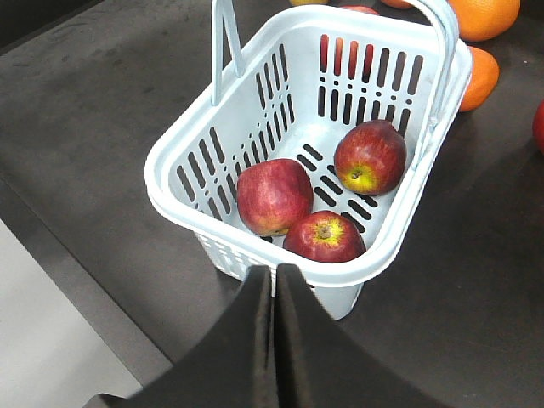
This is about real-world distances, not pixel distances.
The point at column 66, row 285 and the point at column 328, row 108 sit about 0.339 m from each other.
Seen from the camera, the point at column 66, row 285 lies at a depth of 0.396 m.
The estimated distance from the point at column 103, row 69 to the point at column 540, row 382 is 0.679 m.
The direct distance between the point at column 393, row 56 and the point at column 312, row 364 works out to 0.397 m.
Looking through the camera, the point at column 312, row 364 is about 0.069 m away.
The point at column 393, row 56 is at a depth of 0.413 m.
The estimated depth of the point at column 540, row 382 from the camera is 0.349 m.
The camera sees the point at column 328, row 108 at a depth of 0.501 m.
